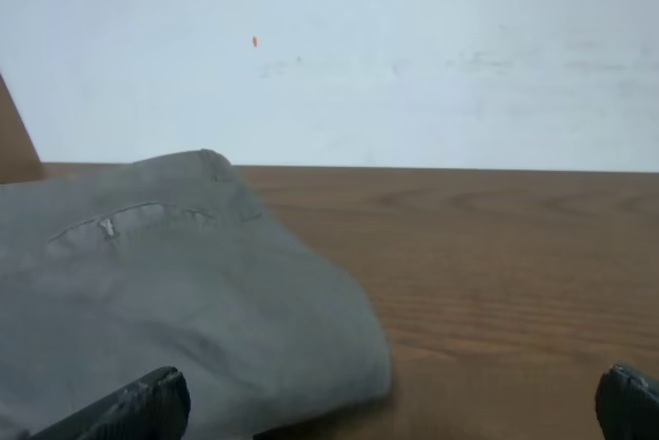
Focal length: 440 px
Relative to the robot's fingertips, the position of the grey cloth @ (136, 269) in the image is higher.
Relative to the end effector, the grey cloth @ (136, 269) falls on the left.
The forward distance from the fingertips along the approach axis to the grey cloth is 4 inches.
